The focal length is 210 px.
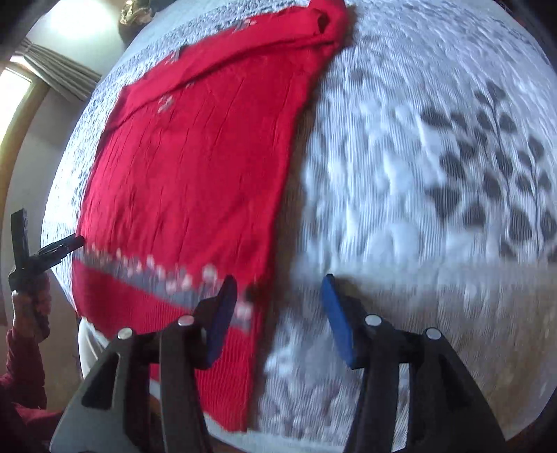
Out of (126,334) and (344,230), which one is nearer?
(126,334)

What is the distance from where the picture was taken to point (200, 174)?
171 millimetres

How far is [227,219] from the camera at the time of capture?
147 mm

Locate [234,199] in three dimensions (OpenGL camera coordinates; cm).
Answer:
(-3.2, 2.1, -15.0)

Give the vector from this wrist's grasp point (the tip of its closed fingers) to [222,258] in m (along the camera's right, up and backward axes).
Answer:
(-0.041, 0.016, -0.013)

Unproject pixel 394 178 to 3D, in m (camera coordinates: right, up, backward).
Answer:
(0.069, 0.030, -0.113)

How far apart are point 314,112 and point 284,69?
75mm

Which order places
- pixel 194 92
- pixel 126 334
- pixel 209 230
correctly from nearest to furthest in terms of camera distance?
pixel 126 334
pixel 209 230
pixel 194 92

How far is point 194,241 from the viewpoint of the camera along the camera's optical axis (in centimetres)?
15.6

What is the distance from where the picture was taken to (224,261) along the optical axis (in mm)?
140

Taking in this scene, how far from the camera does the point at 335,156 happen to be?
0.427ft

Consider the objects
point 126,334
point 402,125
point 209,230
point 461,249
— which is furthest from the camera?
point 209,230

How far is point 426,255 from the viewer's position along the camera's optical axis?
10.0 cm

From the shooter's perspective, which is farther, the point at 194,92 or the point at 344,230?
the point at 194,92

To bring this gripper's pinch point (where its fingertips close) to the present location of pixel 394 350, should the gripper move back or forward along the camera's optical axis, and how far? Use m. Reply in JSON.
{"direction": "back", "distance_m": 0.072}

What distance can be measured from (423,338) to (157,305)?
19.6 cm

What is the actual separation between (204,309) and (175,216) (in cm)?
11.5

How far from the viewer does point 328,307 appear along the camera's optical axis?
0.103 m

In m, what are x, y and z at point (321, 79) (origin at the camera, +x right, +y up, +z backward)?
(0.036, 0.130, -0.152)

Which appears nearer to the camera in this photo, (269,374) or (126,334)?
(126,334)

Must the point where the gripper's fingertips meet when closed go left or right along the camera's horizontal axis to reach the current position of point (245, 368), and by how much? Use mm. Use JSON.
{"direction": "left", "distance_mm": 25}

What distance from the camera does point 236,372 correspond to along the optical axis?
125mm

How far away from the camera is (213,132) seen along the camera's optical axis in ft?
0.591

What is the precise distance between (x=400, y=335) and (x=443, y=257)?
0.057 meters

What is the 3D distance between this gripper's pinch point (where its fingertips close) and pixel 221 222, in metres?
0.062

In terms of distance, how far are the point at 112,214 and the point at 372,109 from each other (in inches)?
12.29

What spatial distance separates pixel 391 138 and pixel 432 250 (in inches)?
2.94
